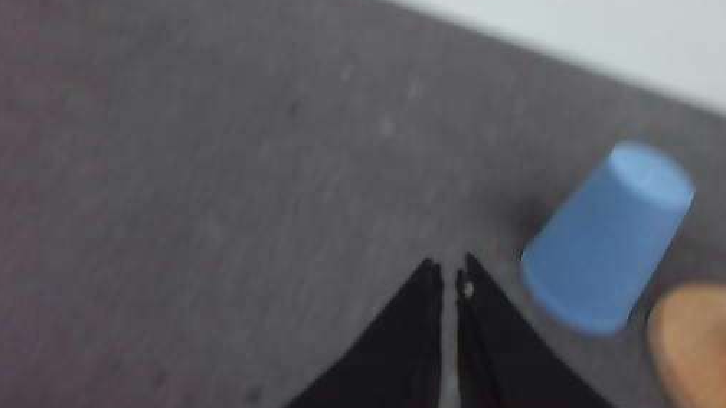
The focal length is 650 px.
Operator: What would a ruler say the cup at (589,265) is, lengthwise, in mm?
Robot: The real-world length of the cup at (589,265) comes to approximately 131 mm.
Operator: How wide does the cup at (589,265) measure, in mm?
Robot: A gripper closing on the cup at (589,265) needs an opening of about 70 mm.
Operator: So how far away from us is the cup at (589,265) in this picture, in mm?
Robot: The range from the camera to the cup at (589,265) is 422 mm.
